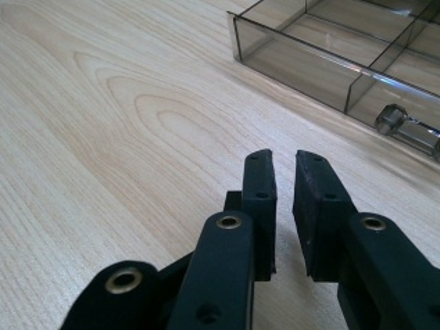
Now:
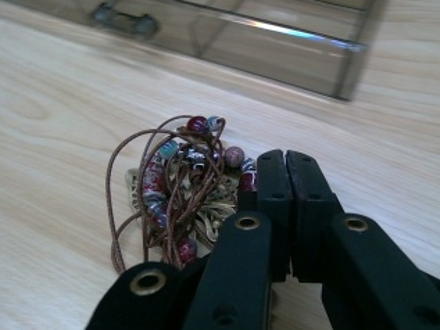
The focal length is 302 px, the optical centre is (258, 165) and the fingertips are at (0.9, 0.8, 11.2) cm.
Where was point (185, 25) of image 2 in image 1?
out of view
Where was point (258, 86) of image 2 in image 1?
out of view
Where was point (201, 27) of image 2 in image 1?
out of view
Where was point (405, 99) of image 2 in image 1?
out of view
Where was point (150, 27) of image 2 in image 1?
out of view
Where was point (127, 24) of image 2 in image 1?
[424, 136]
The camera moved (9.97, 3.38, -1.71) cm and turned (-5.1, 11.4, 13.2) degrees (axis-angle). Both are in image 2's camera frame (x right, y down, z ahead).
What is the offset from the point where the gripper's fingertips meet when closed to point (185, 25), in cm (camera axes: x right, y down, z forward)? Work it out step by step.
Match in image 1: out of view, so can't triangulate
Estimated depth ≈ 14.2 cm
Right of the camera = (x − centre x) × depth ÷ focal length = (185 − 258) × 14.2 ÷ 302 = -3.4 cm
Down from the camera = (y − centre y) × depth ÷ focal length = (25 − 165) × 14.2 ÷ 302 = -6.6 cm
From the fingertips = (right, down, depth) − fingertips = (-3.4, -6.6, 14.2) − (0.9, 0.8, 11.2) = (-4.3, -7.4, 3.0) cm
Would the fingertips close on that exact spot? no
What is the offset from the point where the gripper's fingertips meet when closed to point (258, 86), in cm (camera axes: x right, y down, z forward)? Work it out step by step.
Match in image 1: out of view, so can't triangulate
Estimated depth ≈ 14.3 cm
Right of the camera = (x − centre x) × depth ÷ focal length = (258 − 258) × 14.3 ÷ 302 = 0.0 cm
Down from the camera = (y − centre y) × depth ÷ focal length = (86 − 165) × 14.3 ÷ 302 = -3.7 cm
From the fingertips = (right, down, depth) − fingertips = (0.0, -3.7, 14.3) − (0.9, 0.8, 11.2) = (-0.9, -4.5, 3.1) cm
Would the fingertips close on that exact spot? no
